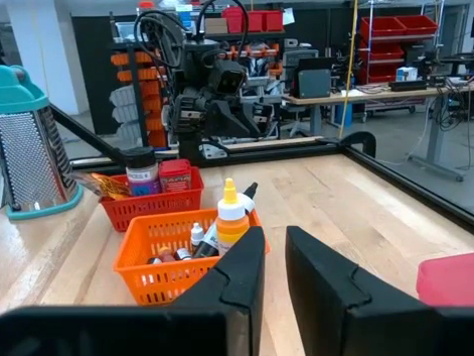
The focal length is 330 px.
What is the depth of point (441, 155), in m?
2.963
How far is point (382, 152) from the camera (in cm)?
333.4
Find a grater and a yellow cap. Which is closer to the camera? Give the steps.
Grater: pixel (43, 192), depth ≈ 56.4 cm
Yellow cap: pixel (229, 188), depth ≈ 32.8 cm
Compare the depths: 32.8 < 56.4
Closer to the camera: yellow cap
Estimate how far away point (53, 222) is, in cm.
53.6
